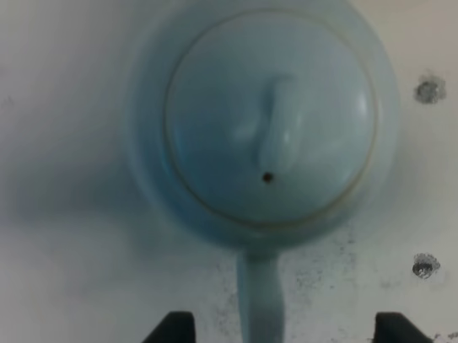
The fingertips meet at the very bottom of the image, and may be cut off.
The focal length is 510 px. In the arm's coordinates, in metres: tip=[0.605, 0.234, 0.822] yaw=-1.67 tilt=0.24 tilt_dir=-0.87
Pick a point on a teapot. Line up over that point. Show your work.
Teapot: at (270, 126)
Spot straight below the gripper: (279, 310)
Offset right in the image ≈ -0.004 m
Offset up in the image ≈ 0.050 m
Image right, in the arm's axes = (cos(yaw), sin(yaw)) = (cos(-1.67), sin(-1.67)) = (-0.099, -0.995)
Image up, in the arm's axes = (-sin(yaw), cos(yaw)) = (0.995, -0.099)
Move = offset right × image right + offset up × image up = -0.004 × (-0.099, -0.995) + 0.050 × (0.995, -0.099) = (0.050, -0.001) m
Goal = tip + move = (0.605, 0.234) + (0.050, -0.001) = (0.655, 0.233) m
Length of the move = √(0.050² + (-0.001)²) = 0.050 m
Lined up before the move (within 0.02 m)? 0.050 ≥ 0.02, so no
